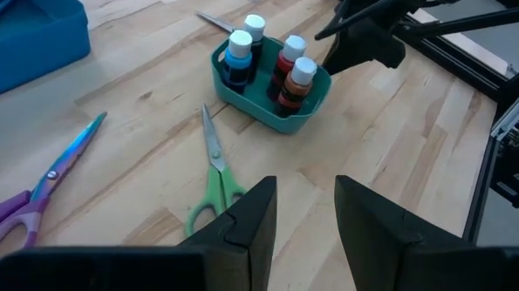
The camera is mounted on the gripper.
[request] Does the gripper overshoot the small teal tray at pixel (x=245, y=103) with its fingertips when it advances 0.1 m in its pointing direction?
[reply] No.
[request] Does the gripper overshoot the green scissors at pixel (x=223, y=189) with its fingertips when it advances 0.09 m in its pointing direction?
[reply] No.
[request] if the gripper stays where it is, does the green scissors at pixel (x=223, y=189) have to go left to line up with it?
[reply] No.
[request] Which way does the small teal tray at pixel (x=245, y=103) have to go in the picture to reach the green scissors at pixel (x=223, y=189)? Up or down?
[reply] Down.
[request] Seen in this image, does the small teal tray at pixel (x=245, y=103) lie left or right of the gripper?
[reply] Left.
